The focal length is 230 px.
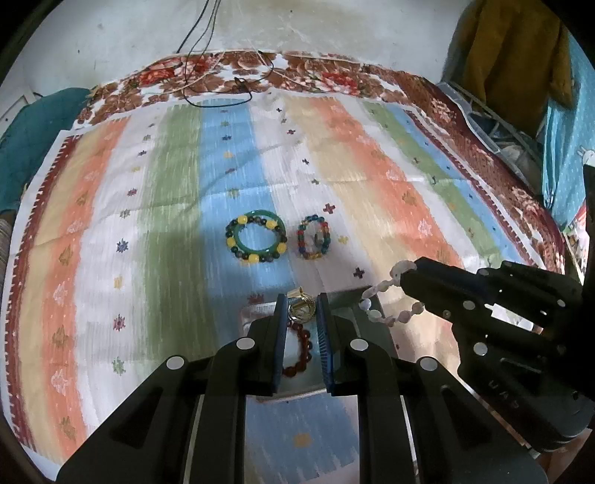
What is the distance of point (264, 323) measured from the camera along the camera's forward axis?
95 mm

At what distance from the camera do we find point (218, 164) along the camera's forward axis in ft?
1.253

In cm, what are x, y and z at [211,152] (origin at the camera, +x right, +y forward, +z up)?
(-17.6, 39.5, 18.1)

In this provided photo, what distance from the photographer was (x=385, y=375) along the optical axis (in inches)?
2.38

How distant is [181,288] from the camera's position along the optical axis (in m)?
0.254

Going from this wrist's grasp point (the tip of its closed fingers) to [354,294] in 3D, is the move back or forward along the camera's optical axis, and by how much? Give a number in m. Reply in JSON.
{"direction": "forward", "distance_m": 0.104}

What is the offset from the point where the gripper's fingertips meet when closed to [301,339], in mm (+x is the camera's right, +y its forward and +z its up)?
(0, 120, -74)

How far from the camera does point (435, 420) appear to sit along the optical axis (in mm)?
40

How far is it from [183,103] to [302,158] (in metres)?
0.417

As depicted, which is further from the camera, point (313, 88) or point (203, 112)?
point (313, 88)

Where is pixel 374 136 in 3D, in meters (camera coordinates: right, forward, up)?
(0.195, 0.540, 0.291)

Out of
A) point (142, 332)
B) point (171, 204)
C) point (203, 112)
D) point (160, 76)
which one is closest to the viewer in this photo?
point (142, 332)

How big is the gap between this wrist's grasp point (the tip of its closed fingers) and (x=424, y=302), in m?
0.073

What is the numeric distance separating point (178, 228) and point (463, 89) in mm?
1407

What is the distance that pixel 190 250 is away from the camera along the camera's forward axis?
0.938 ft

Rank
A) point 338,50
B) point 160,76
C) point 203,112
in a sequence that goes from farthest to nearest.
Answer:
point 338,50
point 160,76
point 203,112

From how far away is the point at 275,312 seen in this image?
0.334 feet

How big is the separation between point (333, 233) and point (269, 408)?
25.1cm

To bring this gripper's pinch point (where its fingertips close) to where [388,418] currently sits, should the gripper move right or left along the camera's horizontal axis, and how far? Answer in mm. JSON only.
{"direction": "right", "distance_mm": 23}

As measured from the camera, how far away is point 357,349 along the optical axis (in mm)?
74

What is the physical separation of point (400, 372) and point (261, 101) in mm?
660

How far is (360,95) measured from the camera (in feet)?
2.260

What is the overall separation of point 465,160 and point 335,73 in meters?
0.589

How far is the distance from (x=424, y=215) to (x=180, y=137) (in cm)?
53.7

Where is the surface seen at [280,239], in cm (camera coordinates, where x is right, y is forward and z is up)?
(-2.9, 31.3, 0.8)

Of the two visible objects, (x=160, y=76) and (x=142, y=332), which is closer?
(x=142, y=332)

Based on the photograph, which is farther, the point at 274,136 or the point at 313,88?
the point at 313,88
